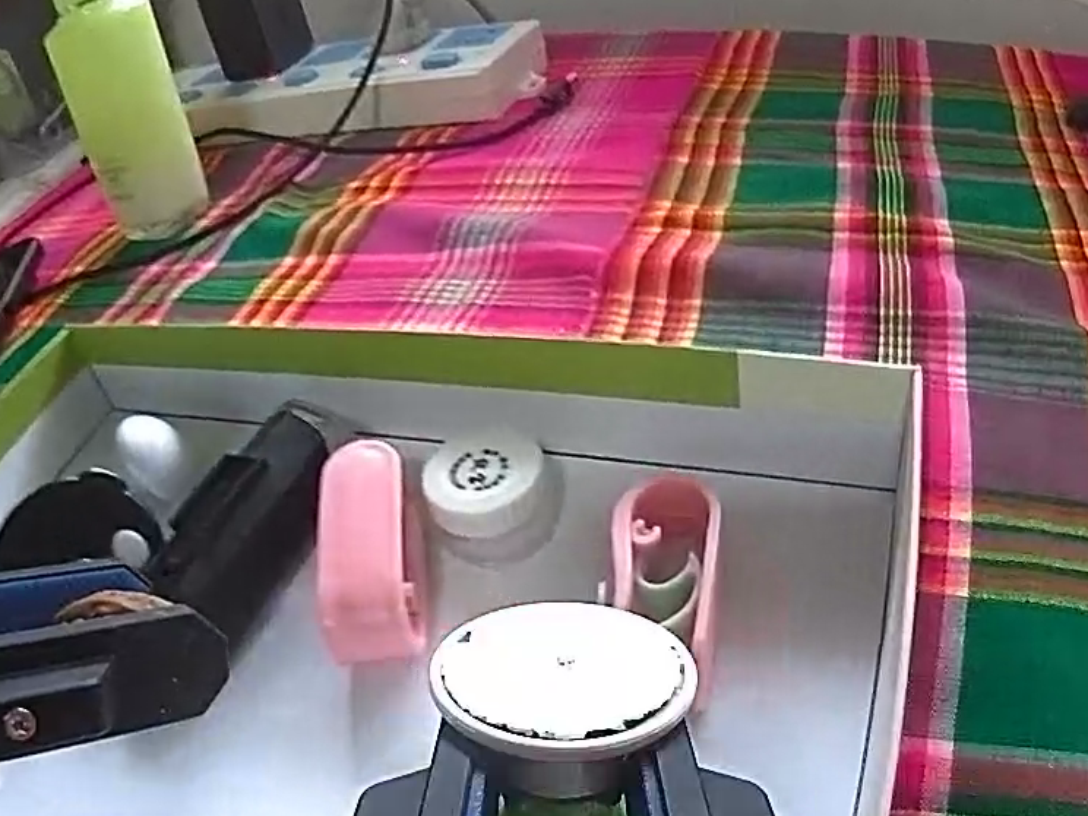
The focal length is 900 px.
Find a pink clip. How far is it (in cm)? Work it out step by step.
Pixel: (366, 538)
Opposite edges: (316, 554), (420, 549)
Span in pixels = √((420 - 316)² + (554 - 549)²) = 104 px
True span ≈ 2.1 cm
Distance = focal length · true span / span in pixels = 900 · 2.1 / 104 = 18.2 cm
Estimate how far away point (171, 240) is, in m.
0.368
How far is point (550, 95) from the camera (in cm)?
38.9
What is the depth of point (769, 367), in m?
0.179
